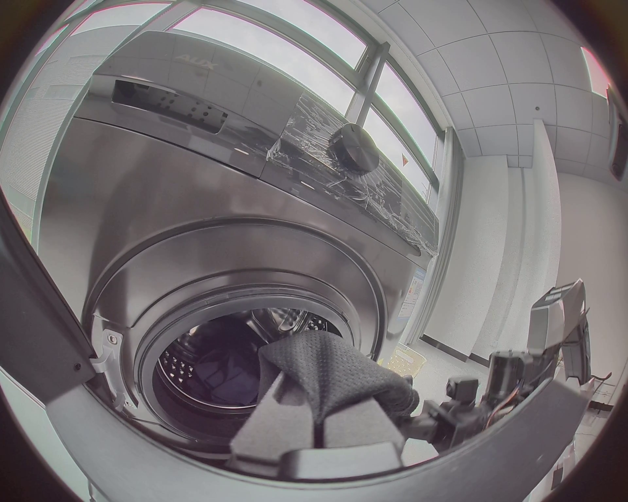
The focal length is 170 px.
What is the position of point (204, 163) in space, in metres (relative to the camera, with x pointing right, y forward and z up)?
(-0.085, 0.109, 0.067)

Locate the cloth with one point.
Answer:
(334, 373)

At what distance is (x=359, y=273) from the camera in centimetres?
22.0

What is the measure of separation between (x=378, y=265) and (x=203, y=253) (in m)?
0.210

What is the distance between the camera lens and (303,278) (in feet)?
0.611

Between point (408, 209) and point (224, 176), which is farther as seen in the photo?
point (408, 209)

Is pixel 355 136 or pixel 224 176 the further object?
pixel 355 136

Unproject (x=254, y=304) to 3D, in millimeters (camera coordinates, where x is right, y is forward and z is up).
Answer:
(-57, 155, -53)

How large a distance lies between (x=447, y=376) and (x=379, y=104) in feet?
7.991

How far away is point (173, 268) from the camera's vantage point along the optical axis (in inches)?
4.61

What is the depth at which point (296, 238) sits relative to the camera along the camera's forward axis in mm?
168

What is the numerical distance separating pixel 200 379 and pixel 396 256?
477 mm

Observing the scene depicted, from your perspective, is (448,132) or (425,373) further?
(448,132)

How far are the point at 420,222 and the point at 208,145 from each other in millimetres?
312

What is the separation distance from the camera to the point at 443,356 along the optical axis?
4.861ft

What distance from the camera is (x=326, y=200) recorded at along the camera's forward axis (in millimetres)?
167

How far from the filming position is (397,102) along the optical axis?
124.8 cm

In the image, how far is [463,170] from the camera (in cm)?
189.9
